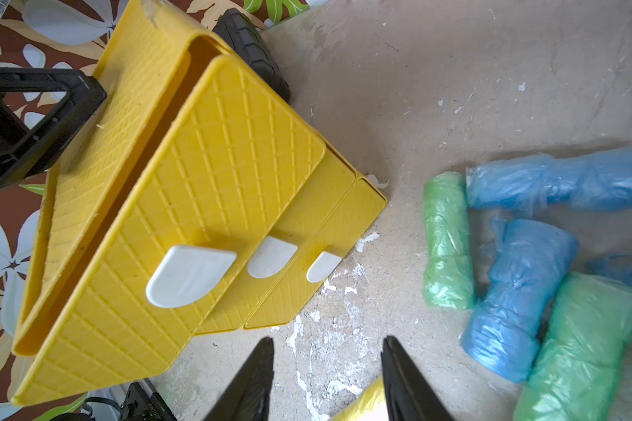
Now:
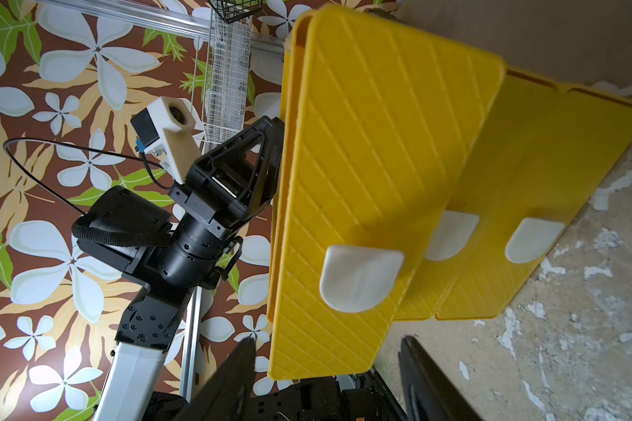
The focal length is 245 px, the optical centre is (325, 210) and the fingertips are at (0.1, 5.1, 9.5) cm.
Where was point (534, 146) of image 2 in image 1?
[338, 205]
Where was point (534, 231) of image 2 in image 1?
[325, 261]
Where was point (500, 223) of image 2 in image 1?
[308, 252]
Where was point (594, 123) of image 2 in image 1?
[366, 200]
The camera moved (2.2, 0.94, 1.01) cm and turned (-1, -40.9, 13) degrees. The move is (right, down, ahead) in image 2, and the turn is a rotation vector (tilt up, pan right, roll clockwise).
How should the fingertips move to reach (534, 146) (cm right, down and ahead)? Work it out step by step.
Same point in image 1: (338, 205)
Lens distortion: small
With the camera's turn undone = (338, 205) rotated by (1, 40.9, -13) degrees = (556, 168)
Parallax in x = 556 - 534 = 22 px
Pixels from centre = 556 - 325 = 231 px
Depth = (focal length * move right - pixels from centre * move ahead) / parallax = (245 * 2.2 - 231 * 1.01) / 22 = (539 - 233.31) / 22 = 305.69 / 22 = 13.9 cm
Right of the camera: about 11.9 cm
Down from the camera: about -3.4 cm
From the fingertips = (right, down, depth) - fingertips = (11.9, -3.4, 13.9) - (0.1, 5.1, 9.5) = (11.8, -8.5, 4.4) cm
Between the fingers? no
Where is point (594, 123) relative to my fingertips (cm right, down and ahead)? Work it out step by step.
Same point in image 1: (366, 200)
Lens distortion: small, but non-square pixels can throw off triangulation
Depth: about 14.7 cm
Right of the camera: about 16.2 cm
Down from the camera: about -4.9 cm
From the fingertips = (right, down, depth) - fingertips = (16.2, -4.9, 14.7) - (0.1, 5.1, 9.5) = (16.1, -10.0, 5.2) cm
Between the fingers? no
